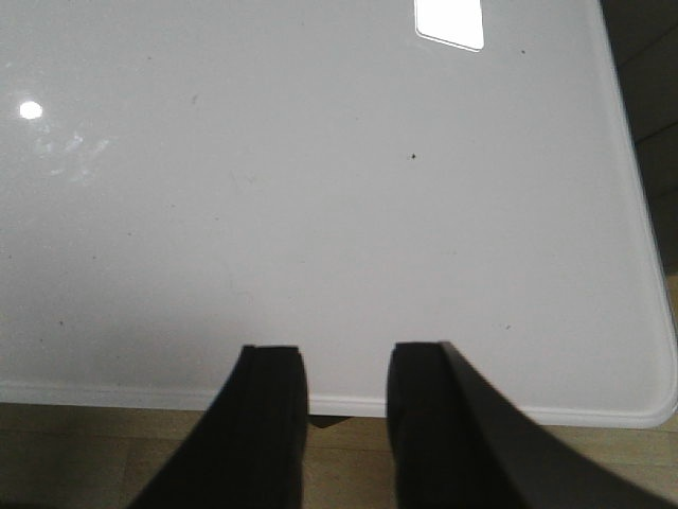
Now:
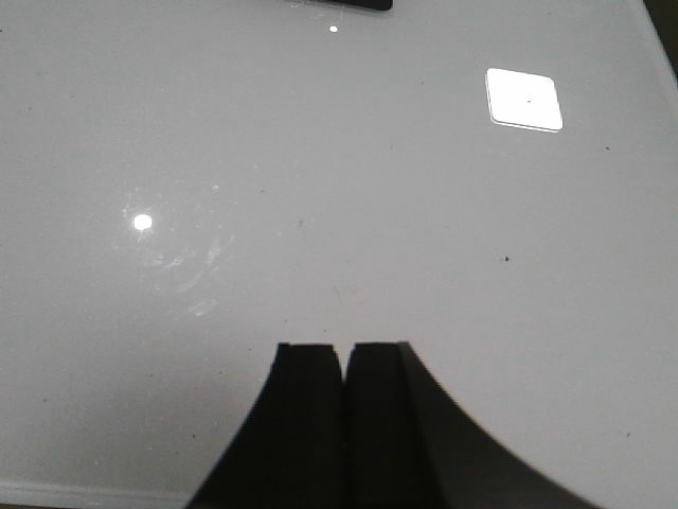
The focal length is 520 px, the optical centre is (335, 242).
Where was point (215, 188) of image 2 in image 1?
[93, 49]
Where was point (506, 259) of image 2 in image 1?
[413, 156]
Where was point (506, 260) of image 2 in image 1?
[413, 157]
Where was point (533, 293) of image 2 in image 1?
[435, 193]
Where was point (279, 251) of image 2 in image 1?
[168, 130]
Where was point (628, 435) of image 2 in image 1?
[507, 329]
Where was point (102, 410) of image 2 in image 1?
out of view
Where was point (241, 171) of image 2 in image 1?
[125, 32]
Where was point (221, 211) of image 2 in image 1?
[100, 77]
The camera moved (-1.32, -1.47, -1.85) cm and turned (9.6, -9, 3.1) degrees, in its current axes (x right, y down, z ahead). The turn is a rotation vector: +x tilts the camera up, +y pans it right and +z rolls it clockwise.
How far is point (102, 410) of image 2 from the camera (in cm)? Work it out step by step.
Same point in image 1: out of view, so can't triangulate
Estimated depth ≈ 28.6 cm
